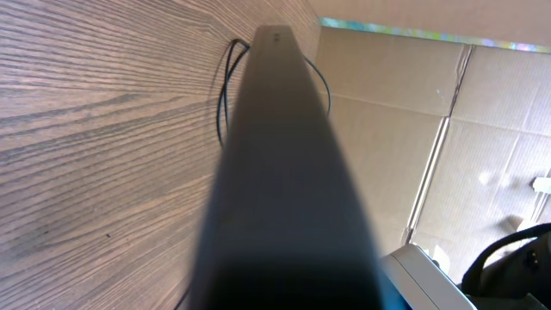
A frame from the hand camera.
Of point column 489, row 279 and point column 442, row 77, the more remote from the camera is point column 442, row 77.
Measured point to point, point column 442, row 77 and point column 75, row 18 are 91.3 cm apart.
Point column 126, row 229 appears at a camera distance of 29.6 cm.
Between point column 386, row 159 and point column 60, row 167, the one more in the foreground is point column 60, row 167.
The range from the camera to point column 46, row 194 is 21.0 cm.
